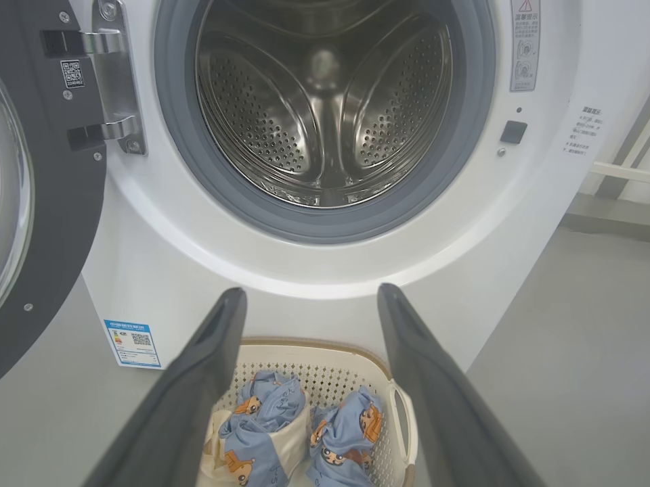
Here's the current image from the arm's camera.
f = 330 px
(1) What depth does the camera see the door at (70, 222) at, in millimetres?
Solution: 291 millimetres.
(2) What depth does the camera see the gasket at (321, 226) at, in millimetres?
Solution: 408 millimetres.
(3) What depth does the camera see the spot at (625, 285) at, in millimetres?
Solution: 947 millimetres.
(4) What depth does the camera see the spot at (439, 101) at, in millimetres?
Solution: 338 millimetres.
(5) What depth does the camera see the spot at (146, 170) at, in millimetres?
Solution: 353 millimetres.
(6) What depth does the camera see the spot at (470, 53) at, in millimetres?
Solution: 299 millimetres.
